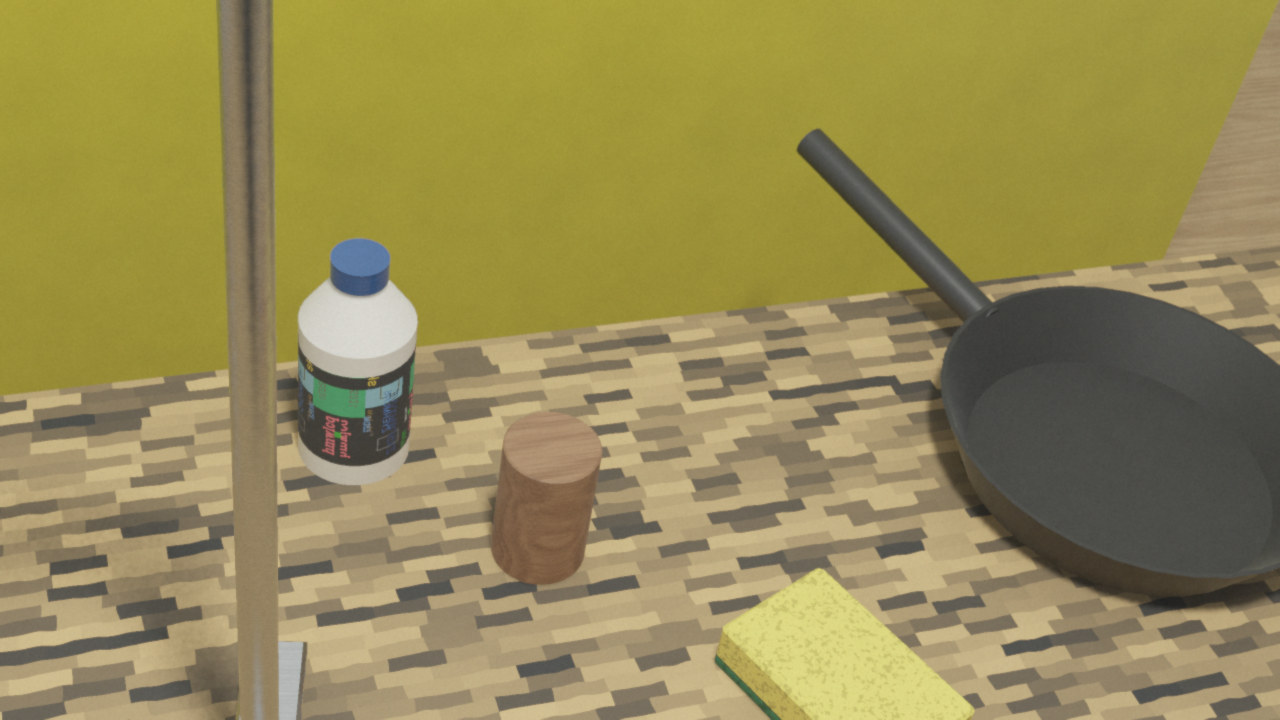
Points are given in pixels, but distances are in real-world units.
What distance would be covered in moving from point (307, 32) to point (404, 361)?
1.132 feet

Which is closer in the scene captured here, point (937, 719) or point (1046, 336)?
point (937, 719)

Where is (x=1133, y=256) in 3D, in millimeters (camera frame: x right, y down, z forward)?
(458, -96, 1575)

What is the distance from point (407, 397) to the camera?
2.987ft

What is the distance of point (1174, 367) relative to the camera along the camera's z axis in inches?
42.45

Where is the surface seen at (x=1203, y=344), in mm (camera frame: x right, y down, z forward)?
(356, -10, 1070)

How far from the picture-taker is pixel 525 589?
0.891 m

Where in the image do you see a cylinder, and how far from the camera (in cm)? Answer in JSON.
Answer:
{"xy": [545, 497], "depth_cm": 84.8}

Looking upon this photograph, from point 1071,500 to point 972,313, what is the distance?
134 mm

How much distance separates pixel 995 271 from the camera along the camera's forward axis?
5.008 ft

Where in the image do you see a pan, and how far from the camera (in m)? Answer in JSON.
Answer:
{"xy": [1100, 418], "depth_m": 1.048}

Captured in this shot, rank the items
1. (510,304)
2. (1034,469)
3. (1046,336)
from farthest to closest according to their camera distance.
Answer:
1. (510,304)
2. (1046,336)
3. (1034,469)

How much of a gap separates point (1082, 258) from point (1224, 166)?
1.363 meters

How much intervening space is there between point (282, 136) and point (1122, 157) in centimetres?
73.1

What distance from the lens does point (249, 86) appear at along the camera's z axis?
20.16 inches

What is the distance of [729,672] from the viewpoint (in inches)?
34.01

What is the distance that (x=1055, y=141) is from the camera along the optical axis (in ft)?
4.711

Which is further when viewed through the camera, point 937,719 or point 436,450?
point 436,450

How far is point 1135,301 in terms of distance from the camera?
42.44 inches
